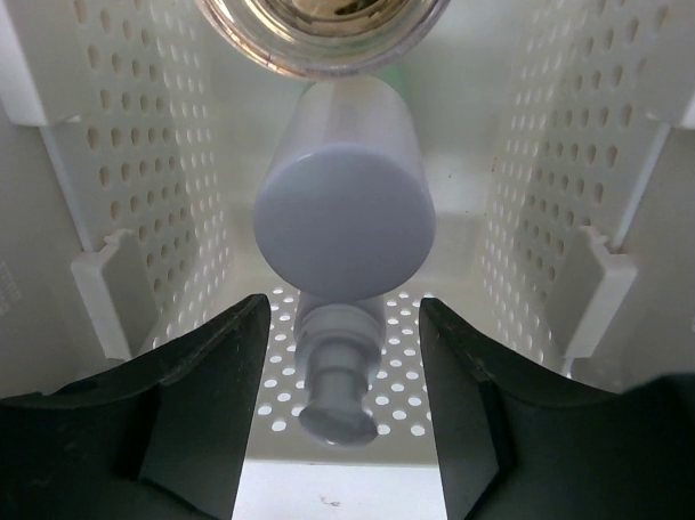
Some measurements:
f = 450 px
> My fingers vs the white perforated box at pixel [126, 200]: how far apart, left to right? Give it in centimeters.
left 5.2 cm
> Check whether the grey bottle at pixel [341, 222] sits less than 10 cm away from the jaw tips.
yes
